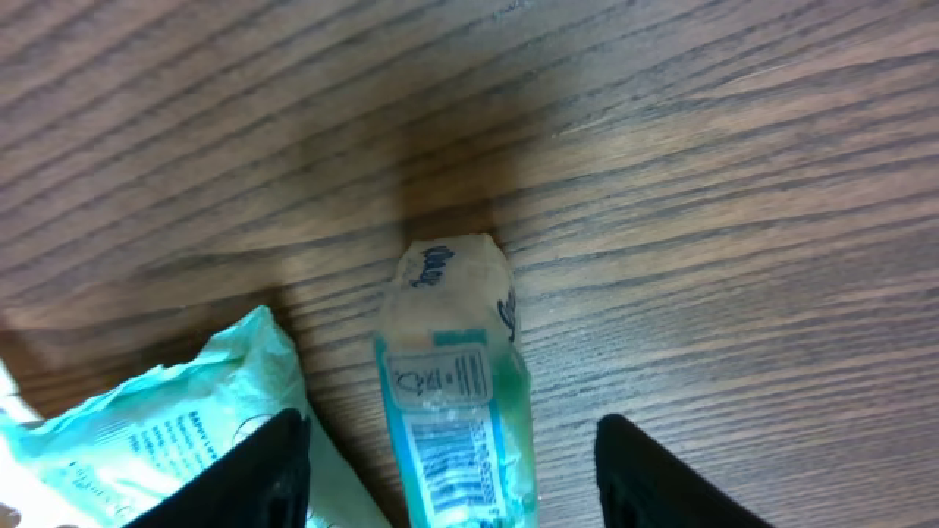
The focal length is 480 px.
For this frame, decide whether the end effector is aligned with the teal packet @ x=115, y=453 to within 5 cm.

Nope

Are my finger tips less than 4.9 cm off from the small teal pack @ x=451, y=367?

Yep

